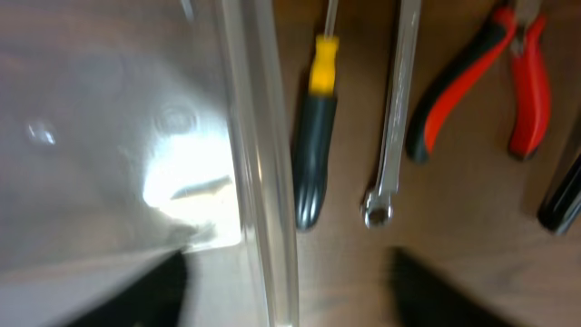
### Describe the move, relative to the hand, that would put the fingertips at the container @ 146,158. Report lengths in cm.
Left by 7.2 centimeters, up by 1.1 centimeters, forward by 6.4 centimeters

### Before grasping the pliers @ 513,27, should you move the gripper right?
Yes

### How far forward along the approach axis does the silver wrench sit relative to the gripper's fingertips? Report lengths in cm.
~8.1 centimeters

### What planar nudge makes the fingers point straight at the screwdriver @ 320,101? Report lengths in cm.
Right by 1.5 centimeters, up by 4.0 centimeters

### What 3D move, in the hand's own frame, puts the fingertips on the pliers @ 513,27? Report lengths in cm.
Right by 10.8 centimeters, up by 7.2 centimeters, forward by 8.4 centimeters

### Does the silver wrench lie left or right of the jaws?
Right

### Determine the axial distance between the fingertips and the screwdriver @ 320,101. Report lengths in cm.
~6.5 centimeters

